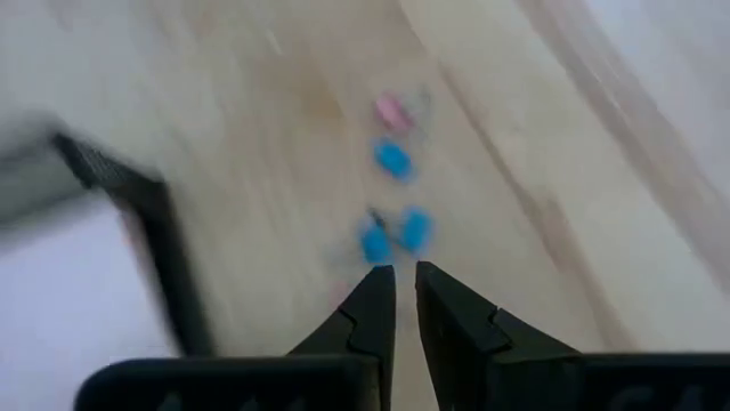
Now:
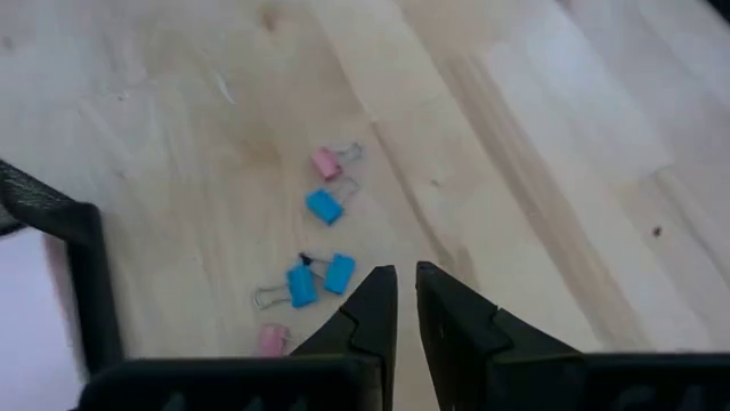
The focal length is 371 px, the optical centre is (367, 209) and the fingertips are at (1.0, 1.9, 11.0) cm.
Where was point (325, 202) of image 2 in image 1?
[394, 155]
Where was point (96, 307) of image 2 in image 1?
[171, 270]
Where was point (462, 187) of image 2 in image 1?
[549, 131]
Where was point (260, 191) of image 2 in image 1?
[323, 146]
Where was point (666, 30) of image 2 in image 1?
out of view
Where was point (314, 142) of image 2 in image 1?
[376, 90]
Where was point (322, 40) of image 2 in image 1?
out of view
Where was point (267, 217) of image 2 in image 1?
[333, 173]
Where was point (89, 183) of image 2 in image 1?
[151, 147]
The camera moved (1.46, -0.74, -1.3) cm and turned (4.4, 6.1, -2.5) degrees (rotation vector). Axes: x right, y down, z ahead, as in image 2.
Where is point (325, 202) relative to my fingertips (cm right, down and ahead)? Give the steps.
Match in image 1: (394, 155)
Lens distortion: small
With the camera's turn undone = (394, 155) rotated by (-4.4, -6.1, 2.5) degrees = (356, 184)
Parallax in x = 356 − 325 = 31 px
Pixels from centre = 356 − 367 = -11 px
Depth = (focal length × move right − pixels from centre × move ahead) ÷ parallax = (371 × 1.46 − (-11) × (-1.3)) ÷ 31 = (541.66 − 14.3) ÷ 31 = 527.36 ÷ 31 = 17.0 cm
Right of the camera = (x − centre x) × depth ÷ focal length = (325 − 367) × 17.0 ÷ 371 = -1.9 cm
Down from the camera = (y − centre y) × depth ÷ focal length = (202 − 209) × 17.0 ÷ 371 = -0.3 cm
From the fingertips = (right, down, depth) − fingertips = (-1.9, -0.3, 17.0) − (1.0, 1.9, 11.0) = (-2.9, -2.2, 6.0) cm
If I closed now, would that point be between the fingertips? no
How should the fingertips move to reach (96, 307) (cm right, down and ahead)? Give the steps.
Match in image 1: (171, 270)
Lens distortion: small, but the shift is too small to rely on once the turn is undone
Estimated depth ≈ 14.5 cm
Right of the camera ≈ -10.8 cm
Down from the camera ≈ 3.9 cm
From the fingertips = (right, down, depth) − fingertips = (-10.8, 3.9, 14.5) − (1.0, 1.9, 11.0) = (-11.8, 2.0, 3.5) cm
If I closed now, would that point be between the fingertips? no
